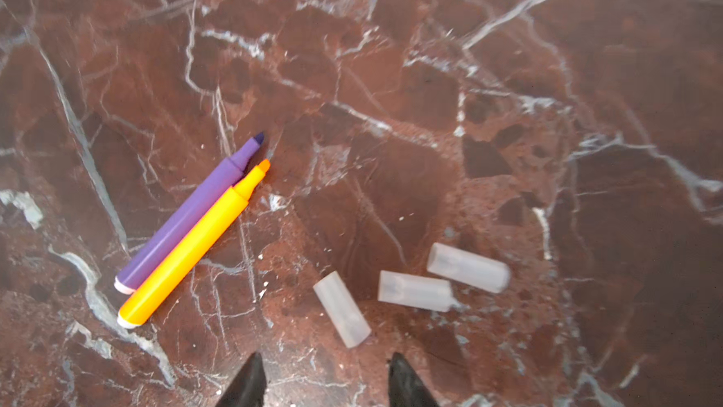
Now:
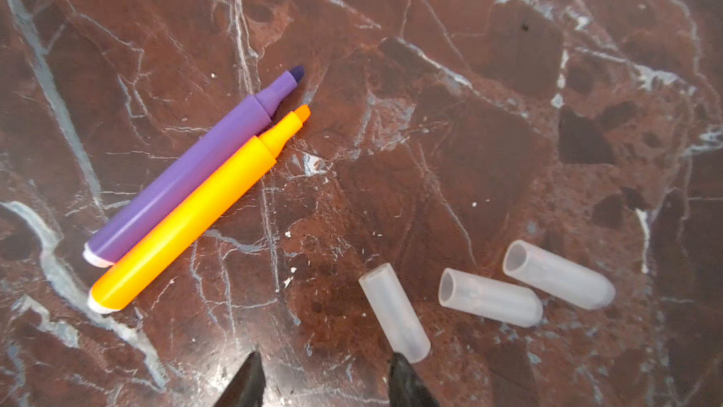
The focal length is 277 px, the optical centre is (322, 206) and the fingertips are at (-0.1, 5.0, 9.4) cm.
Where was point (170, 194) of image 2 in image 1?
[173, 235]
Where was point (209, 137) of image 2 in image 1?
[198, 191]
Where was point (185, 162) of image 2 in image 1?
[182, 211]
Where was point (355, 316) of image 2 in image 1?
[315, 316]
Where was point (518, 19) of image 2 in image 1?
[422, 75]
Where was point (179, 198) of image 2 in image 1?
[179, 237]
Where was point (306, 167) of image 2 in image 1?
[271, 204]
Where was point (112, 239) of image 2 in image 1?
[133, 272]
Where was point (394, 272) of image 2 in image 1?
[339, 278]
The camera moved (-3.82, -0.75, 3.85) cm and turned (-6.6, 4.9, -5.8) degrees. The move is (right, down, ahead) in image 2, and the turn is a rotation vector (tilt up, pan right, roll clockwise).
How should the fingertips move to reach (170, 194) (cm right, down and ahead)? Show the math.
Same point in image 1: (173, 235)
Lens distortion: small
Without the rotation = (173, 235) rotated by (6.6, -4.9, 5.8) degrees = (141, 187)
Parallax in x = 141 − 170 = -29 px
Pixels from centre = 141 − 322 = -181 px
Depth = (focal length × move right − pixels from centre × move ahead) ÷ parallax = (277 × (-3.82) − (-181) × 3.85) ÷ (-29) = (-1058.14 − (-696.85)) ÷ (-29) = -361.29 ÷ (-29) = 12.5 cm
Right of the camera = (x − centre x) × depth ÷ focal length = (170 − 322) × 12.5 ÷ 277 = -6.9 cm
Down from the camera = (y − centre y) × depth ÷ focal length = (194 − 206) × 12.5 ÷ 277 = -0.5 cm
Offset = (right, down, depth) − fingertips = (-6.9, -0.5, 12.5) − (-0.1, 5.0, 9.4) = (-6.8, -5.5, 3.1) cm
Between the fingers? no
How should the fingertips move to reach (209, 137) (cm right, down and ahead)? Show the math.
Same point in image 1: (198, 191)
Lens distortion: small
Without the rotation = (198, 191) rotated by (6.6, -4.9, 5.8) degrees = (170, 143)
Parallax in x = 170 − 209 = -39 px
Pixels from centre = 170 − 322 = -152 px
Depth = (focal length × move right − pixels from centre × move ahead) ÷ parallax = (277 × (-3.82) − (-152) × 3.85) ÷ (-39) = (-1058.14 − (-585.2)) ÷ (-39) = -472.94 ÷ (-39) = 12.1 cm
Right of the camera = (x − centre x) × depth ÷ focal length = (209 − 322) × 12.1 ÷ 277 = -4.9 cm
Down from the camera = (y − centre y) × depth ÷ focal length = (137 − 206) × 12.1 ÷ 277 = -3.0 cm
Offset = (right, down, depth) − fingertips = (-4.9, -3.0, 12.1) − (-0.1, 5.0, 9.4) = (-4.8, -8.0, 2.7) cm
Between the fingers? no
